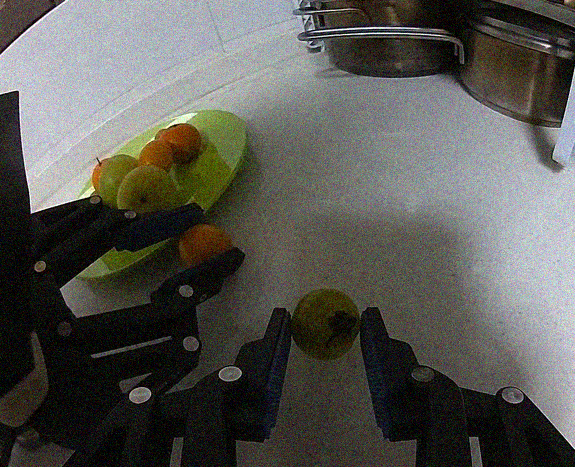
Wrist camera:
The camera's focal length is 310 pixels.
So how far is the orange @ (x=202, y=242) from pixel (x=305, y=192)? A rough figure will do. Approximately 0.08 m.
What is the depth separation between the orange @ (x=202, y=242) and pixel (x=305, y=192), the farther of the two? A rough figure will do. Approximately 0.04 m.
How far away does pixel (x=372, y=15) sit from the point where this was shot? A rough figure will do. Approximately 0.25 m.
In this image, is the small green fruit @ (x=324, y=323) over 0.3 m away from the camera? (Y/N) N.
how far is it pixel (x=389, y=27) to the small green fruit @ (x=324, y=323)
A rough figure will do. Approximately 0.28 m.
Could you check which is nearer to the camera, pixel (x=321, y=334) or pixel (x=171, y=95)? Pixel (x=321, y=334).
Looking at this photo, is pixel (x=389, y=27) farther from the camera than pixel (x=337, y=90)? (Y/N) N.
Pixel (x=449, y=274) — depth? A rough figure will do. Approximately 0.15 m.
